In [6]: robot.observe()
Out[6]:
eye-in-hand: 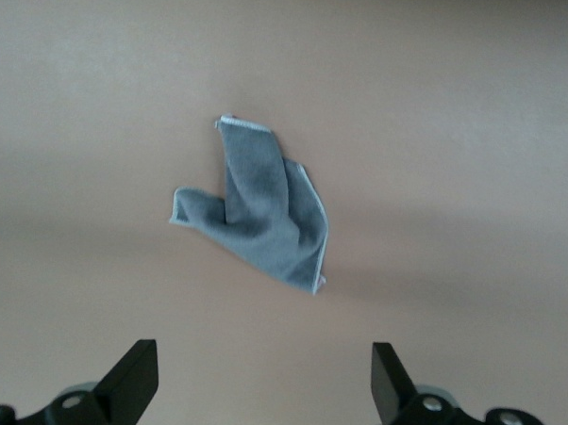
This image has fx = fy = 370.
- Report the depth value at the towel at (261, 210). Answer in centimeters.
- Roughly 41.8 cm from the viewpoint.
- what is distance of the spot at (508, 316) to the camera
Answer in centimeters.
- Somewhere near 49.2 cm.
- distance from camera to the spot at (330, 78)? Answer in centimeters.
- About 42.8 cm from the camera.
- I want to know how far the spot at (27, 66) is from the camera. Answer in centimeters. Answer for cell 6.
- Its depth is about 42.8 cm.
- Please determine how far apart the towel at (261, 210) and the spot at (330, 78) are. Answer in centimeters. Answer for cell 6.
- They're about 17.5 cm apart.
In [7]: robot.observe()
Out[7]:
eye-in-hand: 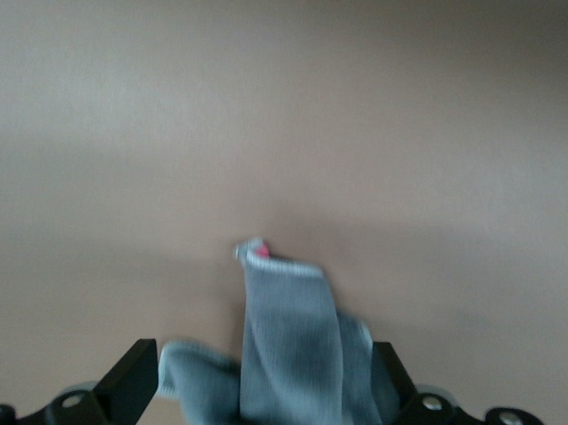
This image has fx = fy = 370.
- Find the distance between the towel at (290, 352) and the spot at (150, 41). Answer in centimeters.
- I'd say 24.3 cm.
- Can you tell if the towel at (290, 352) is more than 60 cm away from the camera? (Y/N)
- N
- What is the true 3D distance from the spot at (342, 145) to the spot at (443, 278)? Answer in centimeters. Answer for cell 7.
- Just about 13.0 cm.
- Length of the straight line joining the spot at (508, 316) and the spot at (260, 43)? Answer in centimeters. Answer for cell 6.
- Estimated: 48.2 cm.
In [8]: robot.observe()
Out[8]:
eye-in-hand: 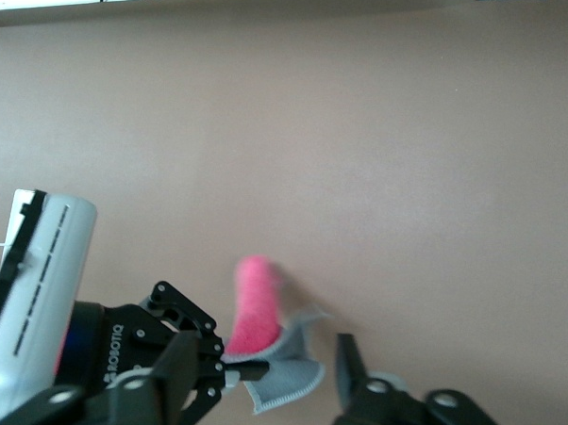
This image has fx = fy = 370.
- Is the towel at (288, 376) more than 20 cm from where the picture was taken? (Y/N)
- Y
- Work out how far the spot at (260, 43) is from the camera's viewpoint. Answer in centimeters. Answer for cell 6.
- 42.1 cm from the camera.
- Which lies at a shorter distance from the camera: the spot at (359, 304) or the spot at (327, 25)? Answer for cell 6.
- The spot at (327, 25) is the nearer one.
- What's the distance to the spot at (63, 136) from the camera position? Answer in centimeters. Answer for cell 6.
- Close to 44.5 cm.
